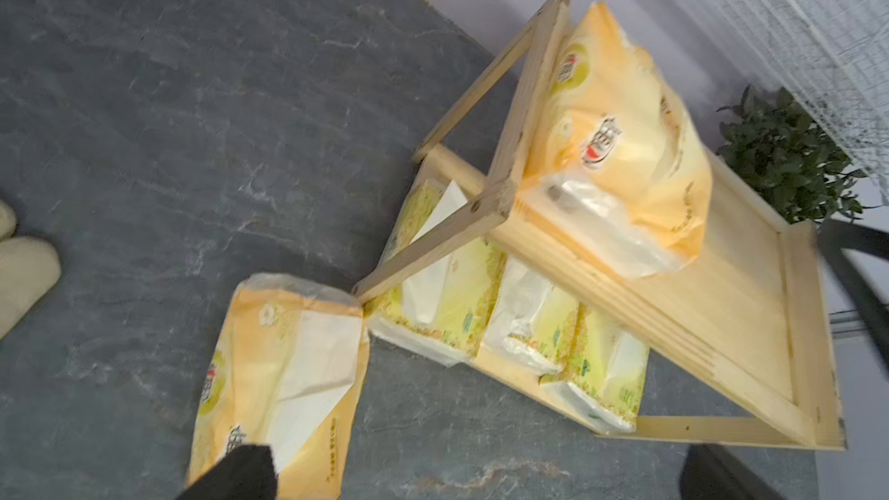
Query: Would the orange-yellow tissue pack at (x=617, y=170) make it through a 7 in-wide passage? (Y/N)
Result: Y
